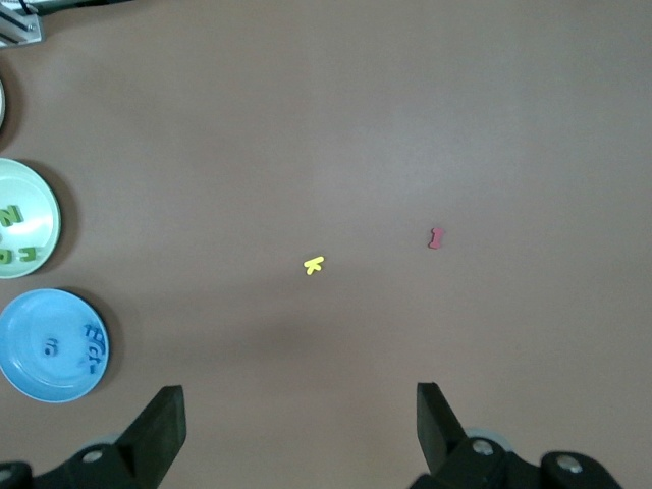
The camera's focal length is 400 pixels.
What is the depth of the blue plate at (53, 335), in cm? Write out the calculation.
True size: about 19.4 cm
Opposite edges: (54, 289), (54, 401)
Apparent size = 401 - 289 = 112 px
Depth = focal length * true size / apparent size = 400 * 19.4 / 112 = 69.3 cm
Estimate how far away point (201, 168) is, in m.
0.645
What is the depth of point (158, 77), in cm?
63.6
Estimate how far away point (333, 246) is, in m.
0.643
